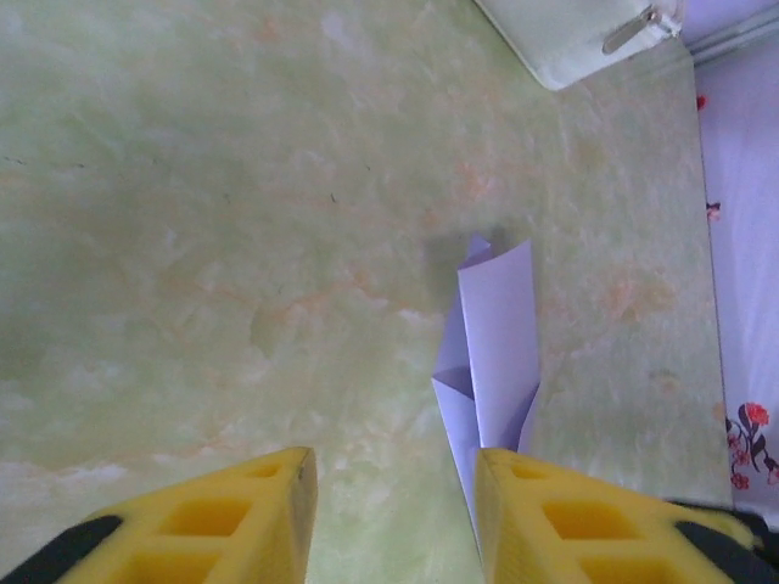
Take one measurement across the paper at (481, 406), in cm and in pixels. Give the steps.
Real size ≈ 14.7 cm
Edge pixels: (465, 499), (508, 252)
Size in the image = √((508 − 465)² + (499 − 252)²) = 251 px
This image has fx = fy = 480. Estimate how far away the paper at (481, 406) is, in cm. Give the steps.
Depth = focal length × real size ÷ size in the image = 480 × 14.7 ÷ 251 = 28.1 cm
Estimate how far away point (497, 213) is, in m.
0.317
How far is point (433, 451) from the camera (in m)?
0.253
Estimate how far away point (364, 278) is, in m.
0.235
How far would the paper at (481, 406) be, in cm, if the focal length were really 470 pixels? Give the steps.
Depth = focal length × real size ÷ size in the image = 470 × 14.7 ÷ 251 = 27.5 cm
